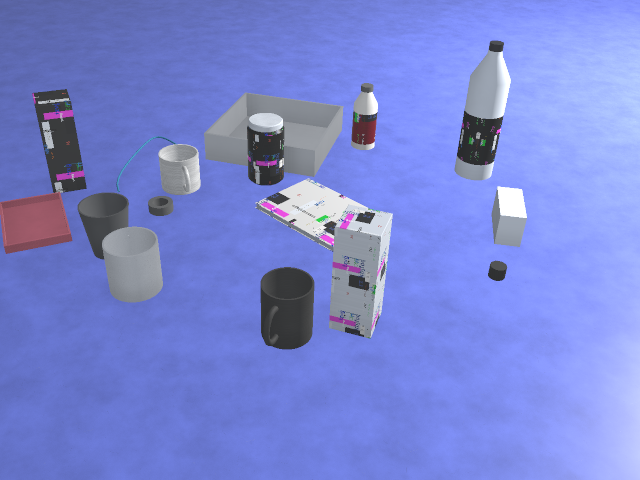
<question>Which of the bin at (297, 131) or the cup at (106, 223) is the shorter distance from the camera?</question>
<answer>The cup.</answer>
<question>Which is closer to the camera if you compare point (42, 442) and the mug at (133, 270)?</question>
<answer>Point (42, 442).</answer>
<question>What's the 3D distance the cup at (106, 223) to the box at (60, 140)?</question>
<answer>0.30 m.</answer>
